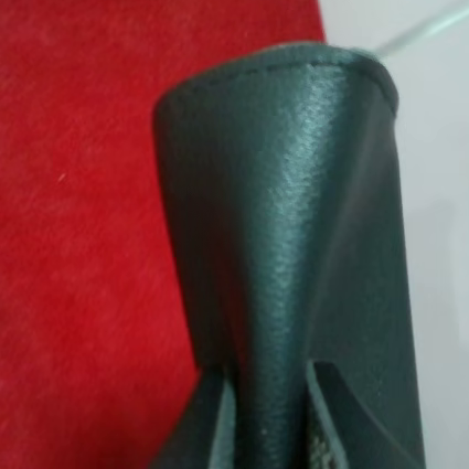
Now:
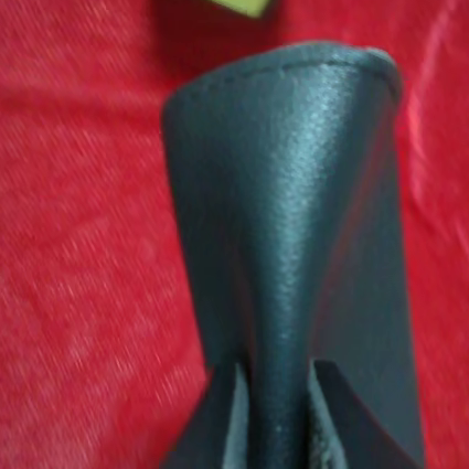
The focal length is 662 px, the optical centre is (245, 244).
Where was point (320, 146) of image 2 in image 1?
moved
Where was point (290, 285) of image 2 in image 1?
moved
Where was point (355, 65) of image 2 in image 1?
moved
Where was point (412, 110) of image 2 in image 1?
out of view
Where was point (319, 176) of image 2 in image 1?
moved
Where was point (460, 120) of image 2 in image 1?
out of view
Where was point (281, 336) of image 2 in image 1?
moved
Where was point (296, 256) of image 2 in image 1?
moved
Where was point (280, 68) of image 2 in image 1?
moved
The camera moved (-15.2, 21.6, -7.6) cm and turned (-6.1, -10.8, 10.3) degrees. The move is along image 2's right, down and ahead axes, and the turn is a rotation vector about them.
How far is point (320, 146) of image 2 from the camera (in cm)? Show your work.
Match in image 1: it moved, so can't triangulate
Depth ≈ 11.2 cm
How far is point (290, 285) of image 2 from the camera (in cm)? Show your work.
Match in image 1: it moved, so can't triangulate
Depth ≈ 10.9 cm
